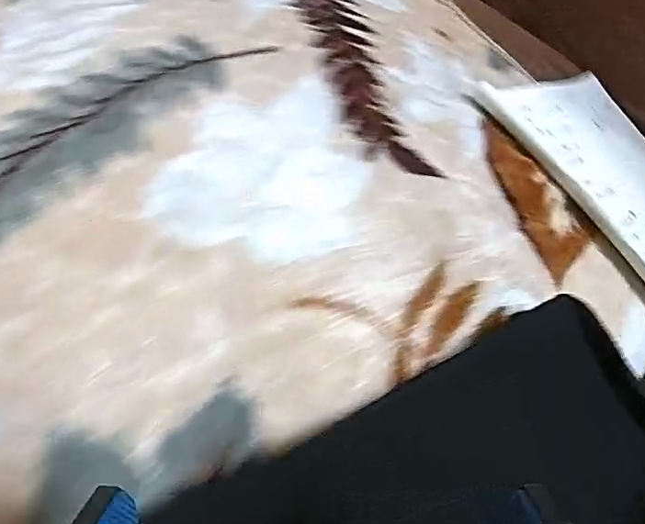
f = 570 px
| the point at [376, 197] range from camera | 0.264 m |
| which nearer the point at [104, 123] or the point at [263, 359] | the point at [263, 359] |
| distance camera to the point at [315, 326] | 0.210 m |
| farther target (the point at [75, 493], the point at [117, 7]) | the point at [117, 7] |
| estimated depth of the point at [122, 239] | 0.210 m |
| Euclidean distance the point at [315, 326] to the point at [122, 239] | 0.082 m |
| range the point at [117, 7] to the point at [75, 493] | 0.275 m |
